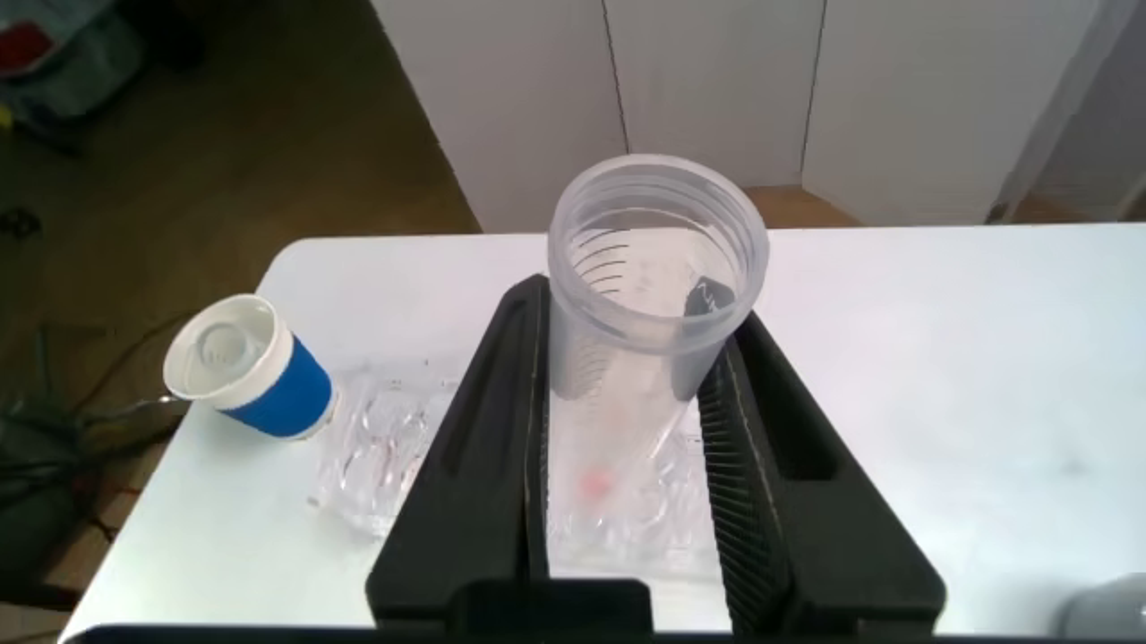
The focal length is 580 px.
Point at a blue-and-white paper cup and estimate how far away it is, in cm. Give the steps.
Location: (240, 365)
Endpoints: (234, 418), (277, 316)
Apparent size = √((277 - 234)² + (418 - 316)²) = 111 px
Real size ≈ 7.0 cm
Distance = focal length × real size / apparent size = 580 × 7.0 / 111 = 36.6 cm
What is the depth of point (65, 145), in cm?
240.7
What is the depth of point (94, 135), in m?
2.483
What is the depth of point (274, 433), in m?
0.407
